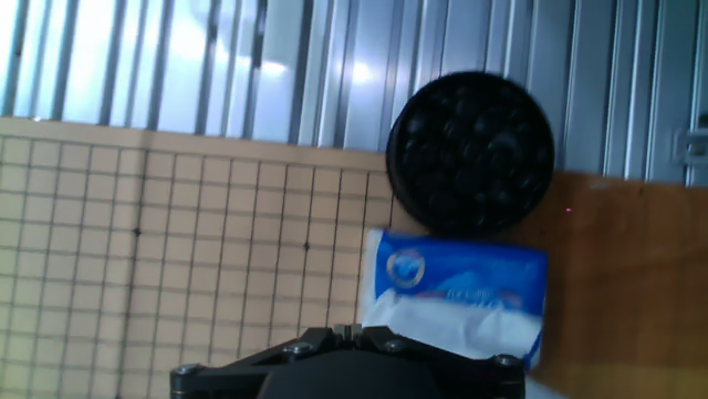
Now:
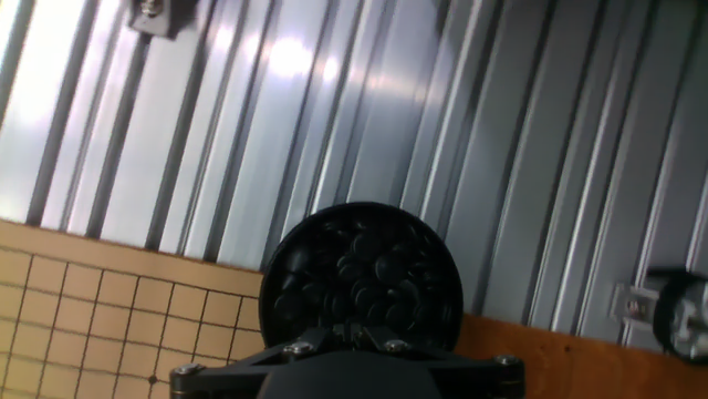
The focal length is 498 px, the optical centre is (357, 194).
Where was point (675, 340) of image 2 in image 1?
out of view
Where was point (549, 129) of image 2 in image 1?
[600, 8]
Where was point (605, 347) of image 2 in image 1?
[673, 188]
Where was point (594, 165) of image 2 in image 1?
[642, 34]
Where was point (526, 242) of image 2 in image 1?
[593, 104]
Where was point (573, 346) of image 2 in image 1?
[645, 190]
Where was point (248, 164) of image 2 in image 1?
[357, 68]
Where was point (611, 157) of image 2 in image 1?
[655, 26]
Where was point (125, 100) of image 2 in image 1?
[257, 28]
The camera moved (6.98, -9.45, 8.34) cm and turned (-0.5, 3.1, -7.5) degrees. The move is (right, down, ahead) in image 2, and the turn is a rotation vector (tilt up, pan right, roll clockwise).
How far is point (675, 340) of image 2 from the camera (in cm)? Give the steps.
Same point in image 1: out of view, so can't triangulate
Estimated depth ~ 36.7 cm
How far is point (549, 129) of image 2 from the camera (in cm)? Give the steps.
Same point in image 1: (600, 8)
Lens distortion: small
Corrected for the turn = (600, 8) rotated by (0.5, -3.1, 7.5) degrees = (590, 39)
Parallax in y = 39 - 129 = -90 px
Pixels from centre = 39 - 194 = -155 px
Depth = (focal length * move down - pixels from centre * move ahead) / parallax = (498 * (-9.45) - (-155) * 8.34) / (-90) = (-4706.1 - (-1292.7)) / (-90) = -3413.4 / (-90) = 37.9 cm
